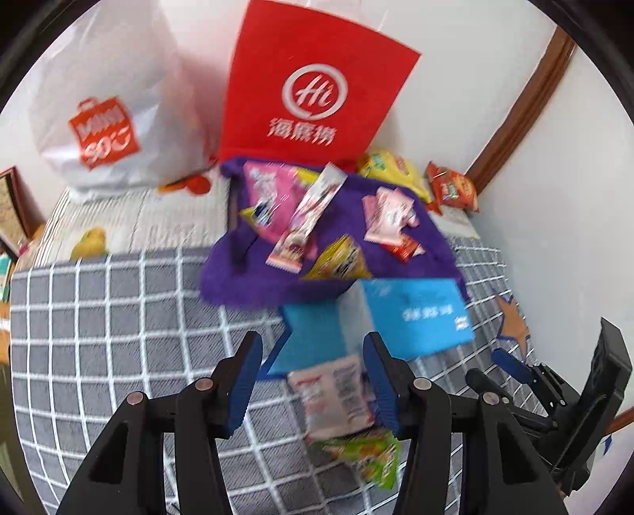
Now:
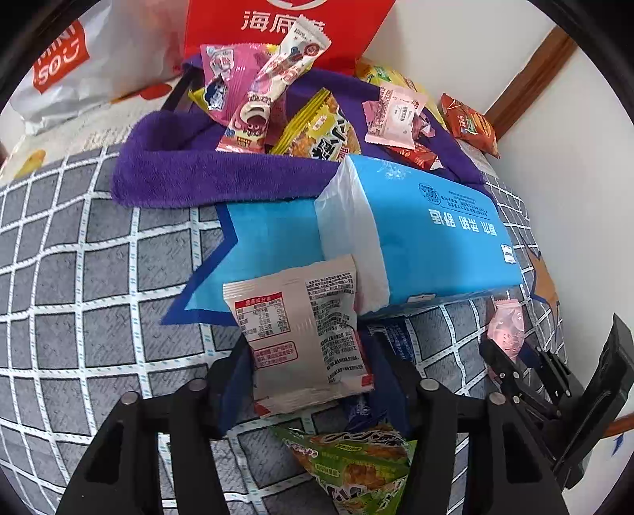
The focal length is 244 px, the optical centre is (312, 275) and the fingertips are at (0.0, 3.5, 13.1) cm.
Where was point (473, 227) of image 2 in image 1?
[432, 314]
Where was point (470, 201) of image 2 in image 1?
[433, 293]
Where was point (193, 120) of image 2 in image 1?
[246, 235]
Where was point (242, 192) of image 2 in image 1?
[295, 300]
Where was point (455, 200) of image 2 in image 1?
[422, 297]
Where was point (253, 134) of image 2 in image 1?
[295, 252]
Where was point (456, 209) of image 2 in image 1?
[422, 304]
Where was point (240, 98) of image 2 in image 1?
[284, 225]
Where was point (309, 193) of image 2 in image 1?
[333, 296]
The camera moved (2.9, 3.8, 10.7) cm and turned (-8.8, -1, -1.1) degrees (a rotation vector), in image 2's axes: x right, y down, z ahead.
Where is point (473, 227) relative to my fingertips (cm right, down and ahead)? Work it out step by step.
Match in image 1: (432, 314)
Lens distortion: too large to triangulate
Estimated depth: about 13.2 cm
Right of the camera: about 10.5 cm
Down from the camera: about -3.1 cm
Offset = (right, down, depth) - fingertips = (10.5, -3.1, 13.2) - (0.0, 3.5, 13.1) = (10.5, -6.6, 0.1) cm
If I closed now, would that point be between the fingertips? no
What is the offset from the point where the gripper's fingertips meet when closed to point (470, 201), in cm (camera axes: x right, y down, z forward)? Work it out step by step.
Match in image 1: (433, 293)
Lens distortion: too large to triangulate
Estimated depth: about 14.4 cm
Right of the camera: about 11.4 cm
Down from the camera: about -5.3 cm
Offset = (right, down, depth) - fingertips = (11.4, -5.3, 14.4) - (0.0, 3.5, 13.1) = (11.4, -8.8, 1.3) cm
If I closed now, would that point be between the fingertips? no
